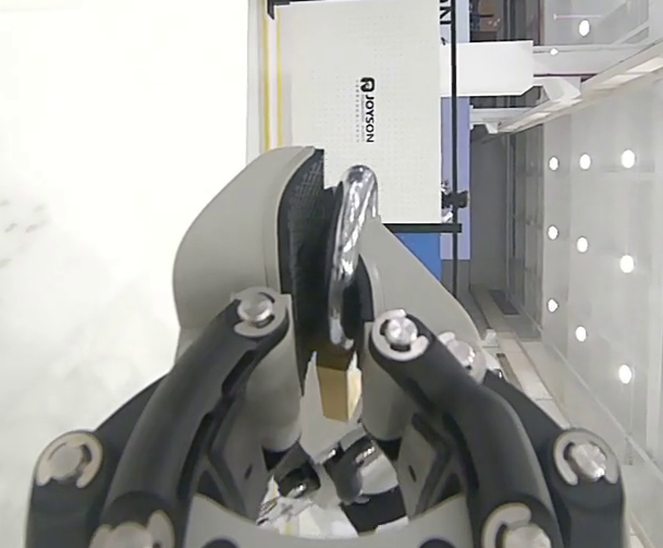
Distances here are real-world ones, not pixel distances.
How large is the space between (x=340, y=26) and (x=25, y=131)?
11.049ft

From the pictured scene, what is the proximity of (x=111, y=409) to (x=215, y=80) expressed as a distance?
344 millimetres

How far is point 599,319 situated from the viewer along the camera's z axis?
25.781ft

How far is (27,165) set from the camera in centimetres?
28.2

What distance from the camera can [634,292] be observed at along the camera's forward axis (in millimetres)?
7235

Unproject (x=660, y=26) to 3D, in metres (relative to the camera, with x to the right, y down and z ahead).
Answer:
(4.000, -2.964, 5.794)

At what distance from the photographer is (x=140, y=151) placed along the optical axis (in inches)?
15.92

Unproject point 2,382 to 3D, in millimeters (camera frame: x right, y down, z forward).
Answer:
(-177, 59, 286)

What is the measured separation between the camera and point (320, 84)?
3.364 meters

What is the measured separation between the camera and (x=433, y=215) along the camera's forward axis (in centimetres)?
340.3

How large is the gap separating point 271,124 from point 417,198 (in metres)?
1.134

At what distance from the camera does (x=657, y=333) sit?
6.854m

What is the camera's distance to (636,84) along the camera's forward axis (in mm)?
6923

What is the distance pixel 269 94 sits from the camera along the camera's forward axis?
3456 millimetres

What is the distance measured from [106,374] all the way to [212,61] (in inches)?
13.20

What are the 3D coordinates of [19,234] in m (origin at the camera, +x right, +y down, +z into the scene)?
(-0.171, -0.021, 0.283)

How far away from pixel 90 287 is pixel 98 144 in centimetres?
9.8
